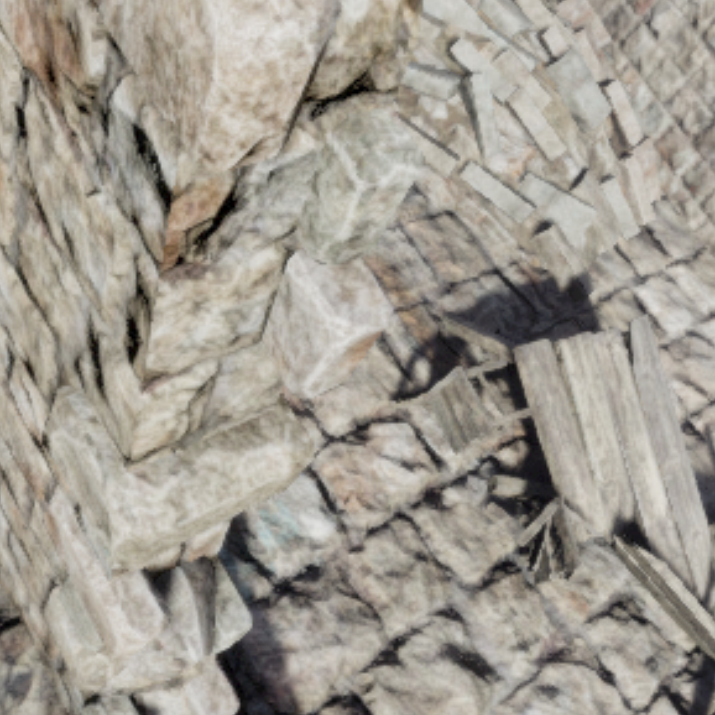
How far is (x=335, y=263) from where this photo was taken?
2.12m

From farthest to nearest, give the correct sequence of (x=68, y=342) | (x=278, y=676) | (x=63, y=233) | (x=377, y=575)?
(x=377, y=575), (x=278, y=676), (x=68, y=342), (x=63, y=233)

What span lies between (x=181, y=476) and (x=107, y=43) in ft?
4.58

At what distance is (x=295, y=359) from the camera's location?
233 cm

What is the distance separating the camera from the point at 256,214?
194 centimetres

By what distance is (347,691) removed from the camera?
5714mm

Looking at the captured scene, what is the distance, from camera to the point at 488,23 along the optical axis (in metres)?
9.54

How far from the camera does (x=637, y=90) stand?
1092cm

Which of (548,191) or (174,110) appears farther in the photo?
(548,191)

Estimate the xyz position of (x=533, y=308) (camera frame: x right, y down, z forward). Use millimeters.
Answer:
(1889, -517, 8781)

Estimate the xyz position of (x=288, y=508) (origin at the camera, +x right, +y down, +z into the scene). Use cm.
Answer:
(-57, 122, 625)

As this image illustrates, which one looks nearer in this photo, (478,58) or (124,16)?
(124,16)

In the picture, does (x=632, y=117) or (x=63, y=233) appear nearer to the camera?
(x=63, y=233)

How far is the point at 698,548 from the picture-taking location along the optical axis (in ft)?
25.1

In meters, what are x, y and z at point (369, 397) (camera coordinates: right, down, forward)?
(0.09, 0.37, 7.18)

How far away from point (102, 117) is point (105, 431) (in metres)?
1.10

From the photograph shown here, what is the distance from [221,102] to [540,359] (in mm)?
6079

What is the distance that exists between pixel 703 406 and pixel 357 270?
8.01 m

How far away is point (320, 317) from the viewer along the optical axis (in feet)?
7.10

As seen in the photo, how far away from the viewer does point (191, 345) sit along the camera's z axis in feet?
7.20

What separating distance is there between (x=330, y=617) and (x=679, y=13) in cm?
861

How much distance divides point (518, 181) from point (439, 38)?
190 centimetres

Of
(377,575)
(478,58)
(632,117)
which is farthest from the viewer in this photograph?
(632,117)
